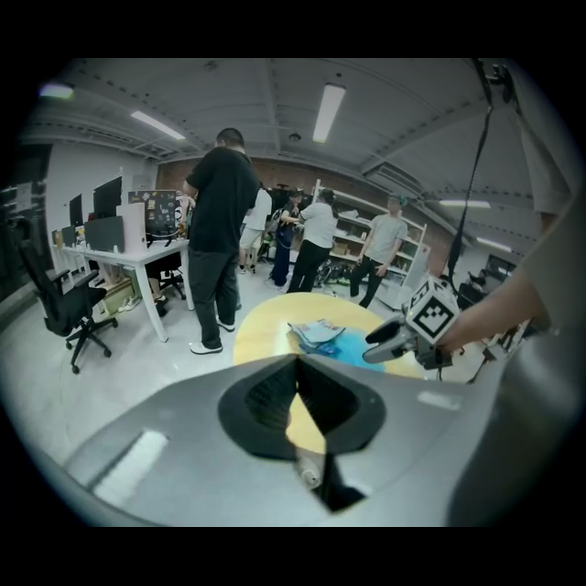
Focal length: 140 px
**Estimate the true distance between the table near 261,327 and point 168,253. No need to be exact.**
101 cm

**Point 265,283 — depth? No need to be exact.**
232 cm

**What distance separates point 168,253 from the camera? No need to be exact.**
81 cm

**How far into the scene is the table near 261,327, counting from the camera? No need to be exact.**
41 cm

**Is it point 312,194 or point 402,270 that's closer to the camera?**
point 312,194

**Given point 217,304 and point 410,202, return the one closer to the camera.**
point 217,304

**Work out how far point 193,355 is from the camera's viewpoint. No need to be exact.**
89 cm

